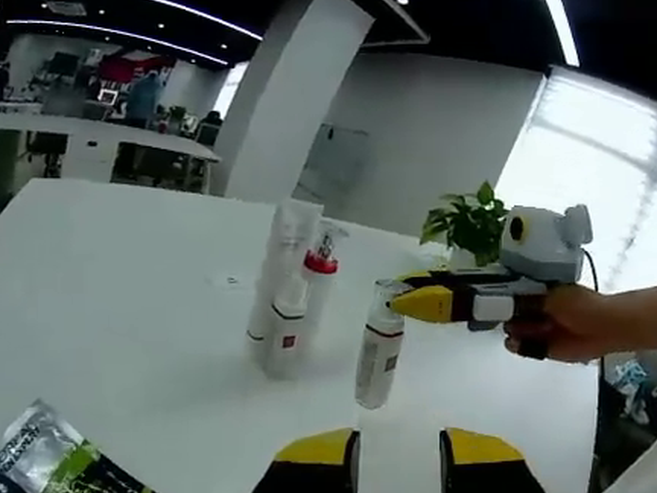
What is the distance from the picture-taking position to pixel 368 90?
3.307 metres

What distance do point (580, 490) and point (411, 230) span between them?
8.650 feet

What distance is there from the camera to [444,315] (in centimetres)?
22.8

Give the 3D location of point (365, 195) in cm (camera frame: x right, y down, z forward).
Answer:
(35.8, -50.6, 315.5)

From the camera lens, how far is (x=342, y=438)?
9.4 centimetres

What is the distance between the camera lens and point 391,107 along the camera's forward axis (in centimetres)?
307.3

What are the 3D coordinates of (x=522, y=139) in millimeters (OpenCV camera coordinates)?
(1524, -935, 2185)

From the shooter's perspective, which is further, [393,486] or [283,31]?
[283,31]

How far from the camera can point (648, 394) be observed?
0.812m

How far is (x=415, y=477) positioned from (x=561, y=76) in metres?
3.046

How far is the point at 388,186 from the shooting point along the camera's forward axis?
2.987 meters

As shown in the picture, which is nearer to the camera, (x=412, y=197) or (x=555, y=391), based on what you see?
(x=555, y=391)

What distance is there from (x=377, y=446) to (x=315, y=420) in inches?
2.63

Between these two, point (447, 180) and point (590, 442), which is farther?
point (447, 180)

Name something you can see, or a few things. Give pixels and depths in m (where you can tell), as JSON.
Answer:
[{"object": "clear cap", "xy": [388, 292]}, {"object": "tall white tube", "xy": [286, 260], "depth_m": 0.316}, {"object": "potted plant", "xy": [467, 221], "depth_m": 1.011}, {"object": "white table", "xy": [122, 294], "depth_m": 0.351}, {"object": "red collar", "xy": [321, 263], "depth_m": 0.341}]

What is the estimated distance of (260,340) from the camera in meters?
0.326

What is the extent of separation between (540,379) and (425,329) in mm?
278

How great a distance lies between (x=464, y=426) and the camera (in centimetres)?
32.6
